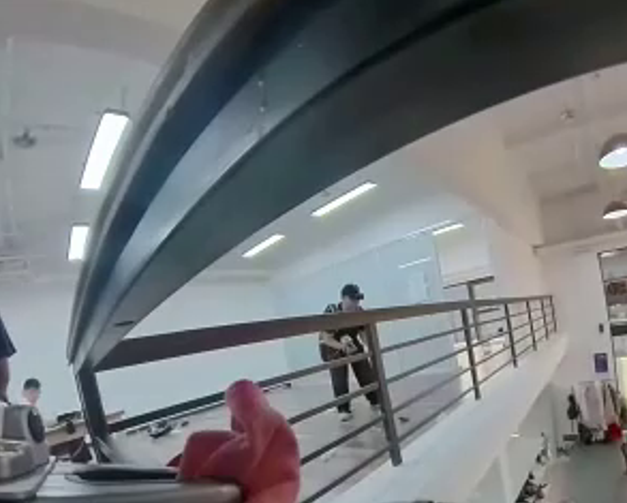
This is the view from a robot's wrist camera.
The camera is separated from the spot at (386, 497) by 4 feet.
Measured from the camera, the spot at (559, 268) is 18 feet away.
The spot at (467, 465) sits 5 feet from the camera.
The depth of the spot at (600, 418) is 13 feet.
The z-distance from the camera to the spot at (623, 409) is 12 feet.
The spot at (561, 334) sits 16 feet from the camera.
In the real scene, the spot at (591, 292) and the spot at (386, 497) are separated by 21 feet, point to point.
